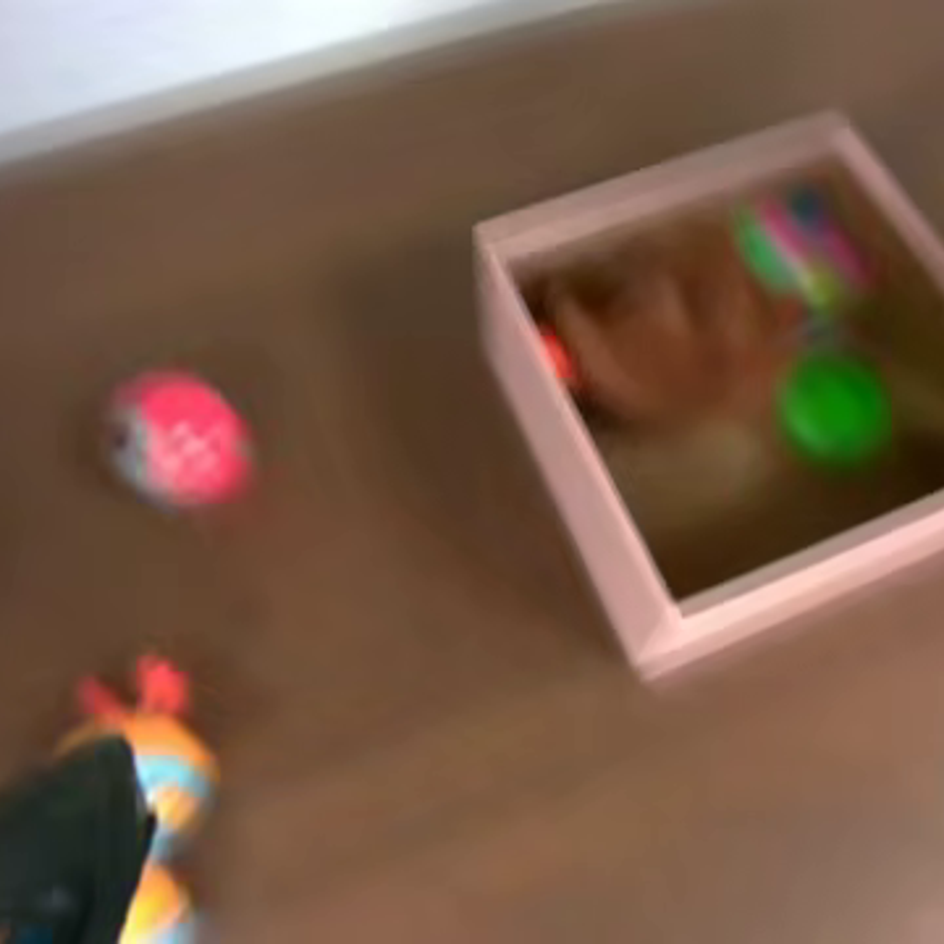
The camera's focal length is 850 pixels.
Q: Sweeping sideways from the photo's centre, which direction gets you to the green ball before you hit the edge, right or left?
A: Right
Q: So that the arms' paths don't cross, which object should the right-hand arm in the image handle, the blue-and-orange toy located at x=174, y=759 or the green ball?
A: The green ball
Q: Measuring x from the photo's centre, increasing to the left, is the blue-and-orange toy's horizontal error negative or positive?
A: Positive
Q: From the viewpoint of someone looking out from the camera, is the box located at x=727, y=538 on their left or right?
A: Right
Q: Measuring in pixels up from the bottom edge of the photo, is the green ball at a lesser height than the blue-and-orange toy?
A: No
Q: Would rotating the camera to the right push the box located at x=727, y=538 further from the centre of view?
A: No
